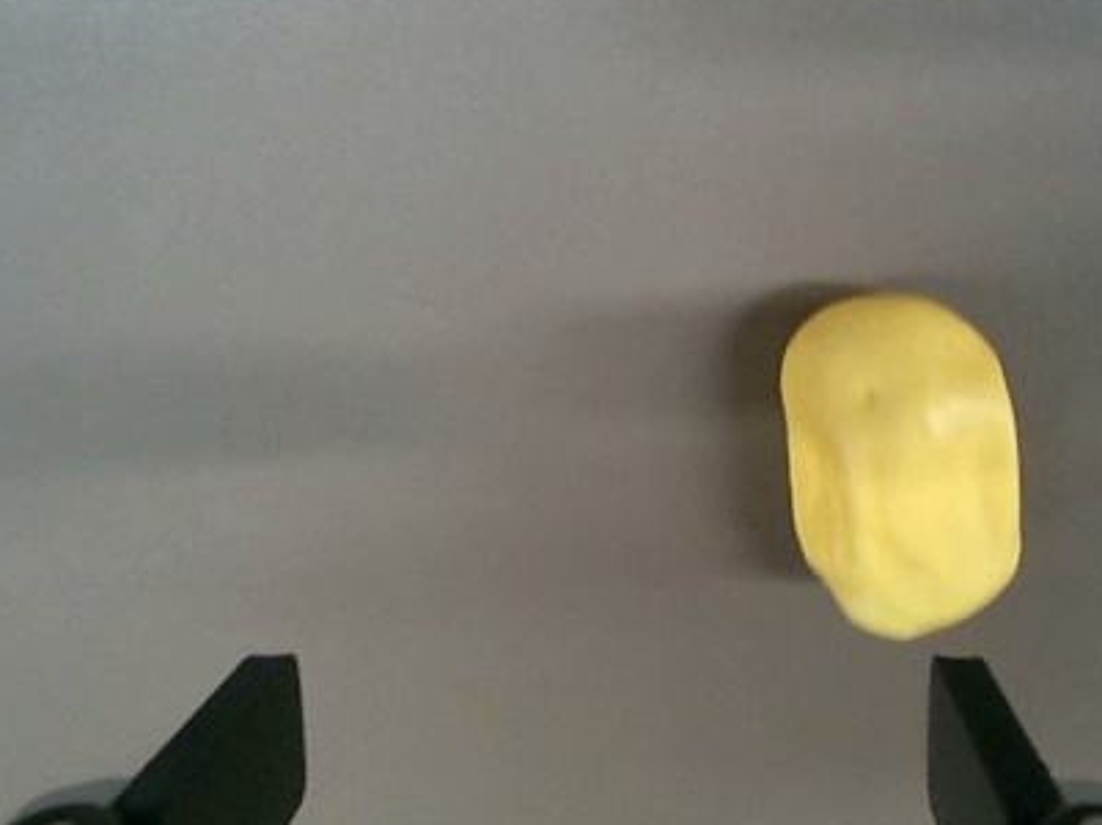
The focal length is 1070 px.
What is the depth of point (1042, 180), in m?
0.265
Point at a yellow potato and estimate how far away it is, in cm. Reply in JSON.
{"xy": [891, 391], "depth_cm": 23.5}
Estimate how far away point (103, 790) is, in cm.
31.2
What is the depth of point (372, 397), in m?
0.278
